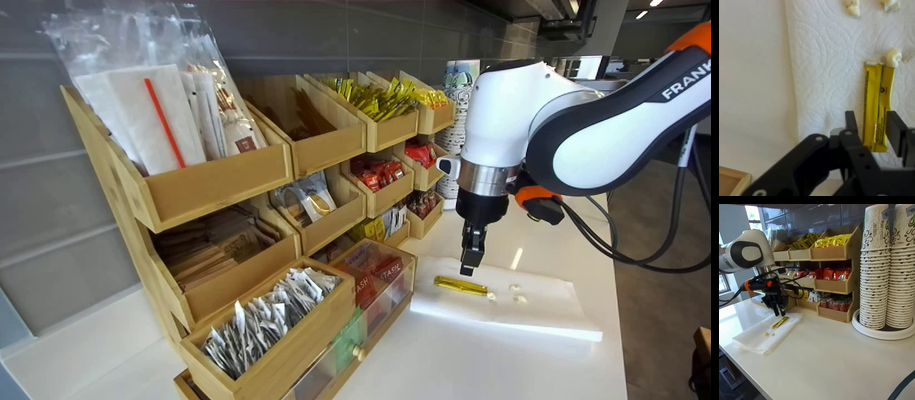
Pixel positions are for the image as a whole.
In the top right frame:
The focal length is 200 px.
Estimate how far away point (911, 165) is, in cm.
10.9
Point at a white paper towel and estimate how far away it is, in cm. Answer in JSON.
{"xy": [828, 76], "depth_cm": 19.8}
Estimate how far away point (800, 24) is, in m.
0.183
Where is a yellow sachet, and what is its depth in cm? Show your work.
Location: (872, 109)
Endpoints: (863, 106), (890, 109)
Span in the image = √((890 − 863)² + (109 − 106)²) = 27 px
True span ≈ 2.6 cm
Depth = focal length × true span / span in the image = 200 × 2.6 / 27 = 19.3 cm
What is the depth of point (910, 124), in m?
0.205
